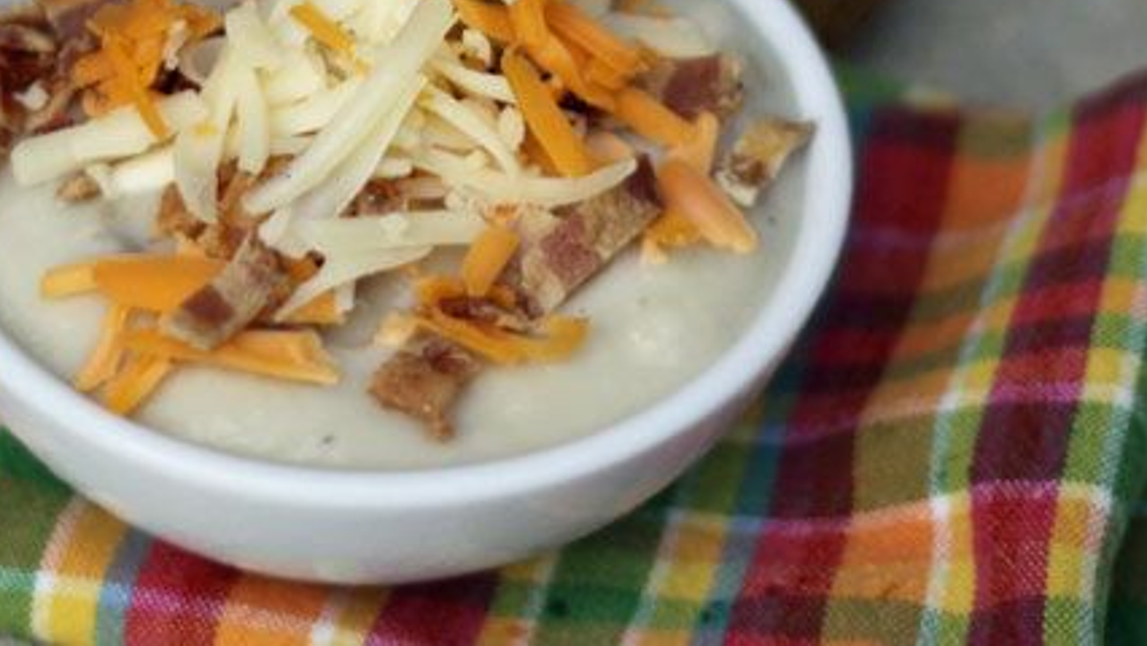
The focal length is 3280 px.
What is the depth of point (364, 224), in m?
0.402
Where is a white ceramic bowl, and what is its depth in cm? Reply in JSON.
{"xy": [329, 496], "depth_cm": 38.6}
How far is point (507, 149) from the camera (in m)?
0.408
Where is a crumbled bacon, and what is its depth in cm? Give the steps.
Pixel: (582, 240)
Edge pixels: (520, 289), (650, 184)
Apparent size = sqrt((650 - 520)^2 + (289 - 184)^2) = 167 px
Real size ≈ 2.1 cm
Depth = focal length * real size / apparent size = 3280 * 2.1 / 167 = 41.2 cm
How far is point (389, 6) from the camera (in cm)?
41.4
